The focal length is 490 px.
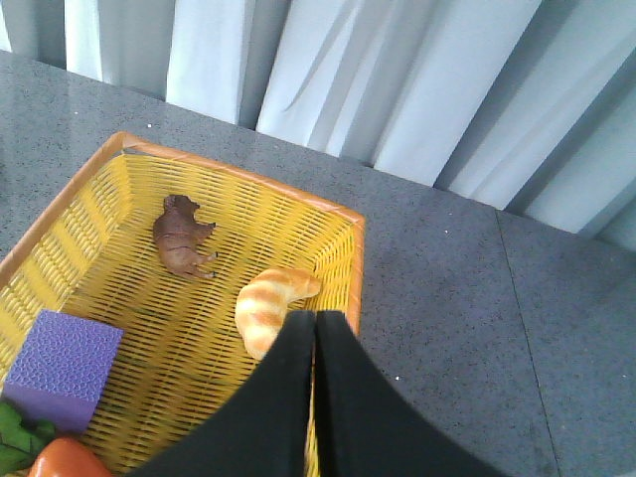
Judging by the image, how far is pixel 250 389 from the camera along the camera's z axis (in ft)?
0.255

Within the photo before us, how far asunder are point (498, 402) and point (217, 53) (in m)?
0.532

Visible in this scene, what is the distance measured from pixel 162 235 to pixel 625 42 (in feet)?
1.811

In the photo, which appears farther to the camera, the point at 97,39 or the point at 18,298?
the point at 97,39

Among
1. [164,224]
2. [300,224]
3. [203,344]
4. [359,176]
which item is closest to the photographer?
[203,344]

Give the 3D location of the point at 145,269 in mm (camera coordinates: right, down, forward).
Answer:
(-168, 43, 487)

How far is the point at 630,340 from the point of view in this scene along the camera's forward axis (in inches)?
25.72

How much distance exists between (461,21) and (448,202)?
0.261 meters

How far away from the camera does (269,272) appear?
0.490 m

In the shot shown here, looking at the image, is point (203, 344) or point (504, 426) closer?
point (203, 344)

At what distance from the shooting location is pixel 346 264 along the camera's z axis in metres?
0.511

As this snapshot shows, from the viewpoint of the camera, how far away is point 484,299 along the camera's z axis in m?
0.620

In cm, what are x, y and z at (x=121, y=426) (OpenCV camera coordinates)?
(-15.2, 15.7, 38.8)

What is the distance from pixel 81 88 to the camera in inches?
25.91

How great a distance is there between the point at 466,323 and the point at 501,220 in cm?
22.7

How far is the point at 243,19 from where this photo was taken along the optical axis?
0.590 metres

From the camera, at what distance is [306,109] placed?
67.3 cm

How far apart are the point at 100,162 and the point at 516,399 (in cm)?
49.7

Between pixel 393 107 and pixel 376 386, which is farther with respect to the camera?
pixel 393 107

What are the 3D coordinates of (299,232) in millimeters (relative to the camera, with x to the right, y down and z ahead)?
(-17, 6, 556)

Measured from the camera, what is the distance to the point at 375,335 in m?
0.531

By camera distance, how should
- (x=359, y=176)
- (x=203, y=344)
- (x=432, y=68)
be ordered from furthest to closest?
(x=359, y=176)
(x=432, y=68)
(x=203, y=344)

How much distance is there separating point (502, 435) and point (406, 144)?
0.390 m
